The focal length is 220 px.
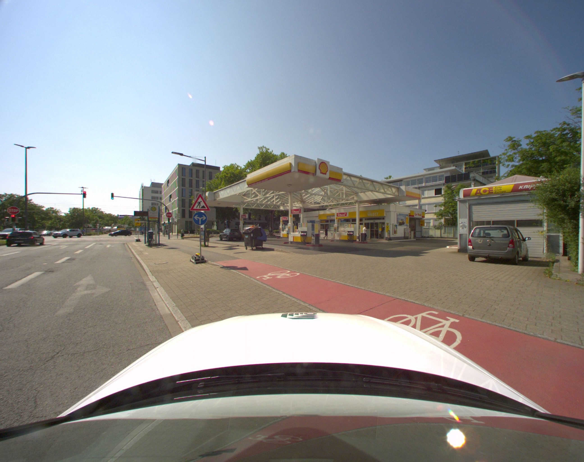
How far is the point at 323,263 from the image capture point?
347 inches

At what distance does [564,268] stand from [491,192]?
1059 centimetres

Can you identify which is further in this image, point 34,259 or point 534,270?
point 34,259

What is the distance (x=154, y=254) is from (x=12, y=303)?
31.4ft

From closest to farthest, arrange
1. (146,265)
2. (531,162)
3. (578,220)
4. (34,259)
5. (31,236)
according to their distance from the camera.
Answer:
(578,220) < (146,265) < (34,259) < (31,236) < (531,162)

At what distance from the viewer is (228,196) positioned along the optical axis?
23632 millimetres

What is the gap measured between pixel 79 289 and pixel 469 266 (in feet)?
40.0

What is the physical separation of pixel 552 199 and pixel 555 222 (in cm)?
110

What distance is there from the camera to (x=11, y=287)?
5865mm

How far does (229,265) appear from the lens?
8703 millimetres

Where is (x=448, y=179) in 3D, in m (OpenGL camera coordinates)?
(25.62, 8.21, -36.61)

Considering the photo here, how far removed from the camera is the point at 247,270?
25.4ft

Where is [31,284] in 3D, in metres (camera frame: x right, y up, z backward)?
(-7.53, -1.53, -6.22)

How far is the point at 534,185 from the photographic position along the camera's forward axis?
693 centimetres

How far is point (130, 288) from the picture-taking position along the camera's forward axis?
5.84 metres

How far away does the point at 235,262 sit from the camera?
31.8ft

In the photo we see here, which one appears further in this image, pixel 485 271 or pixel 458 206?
pixel 458 206

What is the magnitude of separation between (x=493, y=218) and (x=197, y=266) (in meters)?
16.1

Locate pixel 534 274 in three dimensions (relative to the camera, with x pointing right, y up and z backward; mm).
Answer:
(7015, -1312, -6441)

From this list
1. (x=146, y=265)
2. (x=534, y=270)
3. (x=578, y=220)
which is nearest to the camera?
(x=578, y=220)

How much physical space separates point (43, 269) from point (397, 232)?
95.0 feet

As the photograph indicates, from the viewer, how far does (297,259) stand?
32.7ft

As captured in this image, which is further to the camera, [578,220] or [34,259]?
[34,259]
